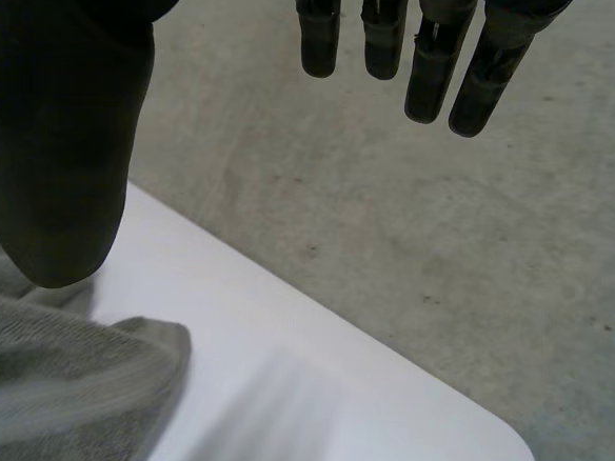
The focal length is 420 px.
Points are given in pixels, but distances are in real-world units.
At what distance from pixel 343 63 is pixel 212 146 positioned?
265 millimetres

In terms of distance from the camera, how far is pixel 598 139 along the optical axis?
1.836 feet

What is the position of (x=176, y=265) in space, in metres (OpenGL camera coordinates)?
(-0.189, -0.051, -0.597)

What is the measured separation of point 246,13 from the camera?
66.4 centimetres

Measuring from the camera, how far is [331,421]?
46.1cm

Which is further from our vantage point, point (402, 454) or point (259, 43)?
point (259, 43)

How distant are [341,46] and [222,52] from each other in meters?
0.20

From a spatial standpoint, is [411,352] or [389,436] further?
[411,352]

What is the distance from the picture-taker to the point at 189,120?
0.73 meters

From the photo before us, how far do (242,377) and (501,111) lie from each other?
49.5cm

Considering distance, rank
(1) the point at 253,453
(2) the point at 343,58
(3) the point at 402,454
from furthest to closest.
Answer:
(2) the point at 343,58, (3) the point at 402,454, (1) the point at 253,453

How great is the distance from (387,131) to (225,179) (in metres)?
0.29

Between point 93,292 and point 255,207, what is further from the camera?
point 255,207

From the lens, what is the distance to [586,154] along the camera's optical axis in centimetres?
56.7

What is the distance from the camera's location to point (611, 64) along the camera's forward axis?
1.772 feet

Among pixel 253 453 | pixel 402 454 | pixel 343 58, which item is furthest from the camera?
pixel 343 58

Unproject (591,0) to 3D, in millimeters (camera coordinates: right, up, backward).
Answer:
(368, 298, -533)

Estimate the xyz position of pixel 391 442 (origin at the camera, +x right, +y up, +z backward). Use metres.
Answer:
(0.096, -0.242, -0.477)

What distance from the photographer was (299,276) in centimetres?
72.1

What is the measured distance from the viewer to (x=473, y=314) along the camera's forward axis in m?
0.65

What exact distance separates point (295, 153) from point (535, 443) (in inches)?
23.59

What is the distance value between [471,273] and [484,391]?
0.20 m

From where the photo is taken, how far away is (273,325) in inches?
23.00
